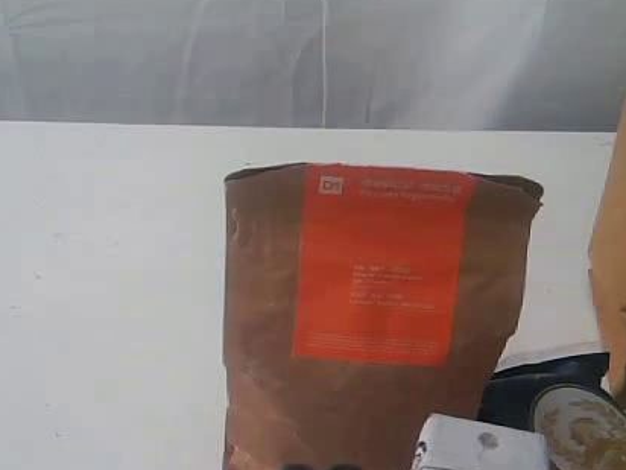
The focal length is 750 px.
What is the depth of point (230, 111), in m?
0.777
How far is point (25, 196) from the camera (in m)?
0.603
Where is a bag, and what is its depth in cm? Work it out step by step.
Location: (376, 279)
Endpoints: (224, 332), (506, 338)
Span in pixels = sqrt((506 - 224)**2 + (338 - 332)**2) = 282 px
Real span ~ 11.9 cm
Distance = focal length * real span / span in pixels = 750 * 11.9 / 282 = 31.6 cm
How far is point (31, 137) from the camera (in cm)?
69.2
